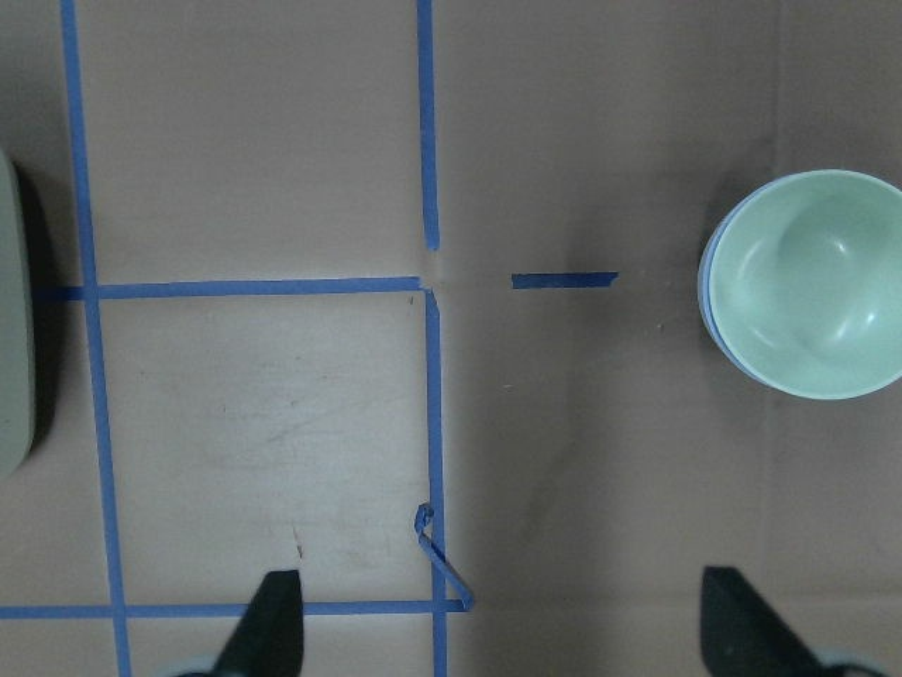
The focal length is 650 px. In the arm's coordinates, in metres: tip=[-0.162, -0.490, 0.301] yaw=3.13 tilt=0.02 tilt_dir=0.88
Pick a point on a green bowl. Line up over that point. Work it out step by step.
Green bowl: pixel (799, 288)
Going straight down, the gripper lands at: (476, 371)
Offset right in the picture ≈ 0.221 m
Offset up in the picture ≈ 0.058 m
Picture right, in the arm's axes = (cos(yaw), sin(yaw)) = (cos(3.13), sin(3.13)) = (-1.000, 0.012)
Picture up, in the arm's axes = (-sin(yaw), cos(yaw)) = (-0.012, -1.000)
Move = offset right × picture right + offset up × picture up = 0.221 × (-1.000, 0.012) + 0.058 × (-0.012, -1.000) = (-0.222, -0.055) m
Goal = tip + move = (-0.162, -0.490) + (-0.222, -0.055) = (-0.384, -0.545) m
Length of the move = √((-0.222)² + (-0.055)²) = 0.229 m
Lined up already (within 0.02 m)? 0.229 ≥ 0.02, so no
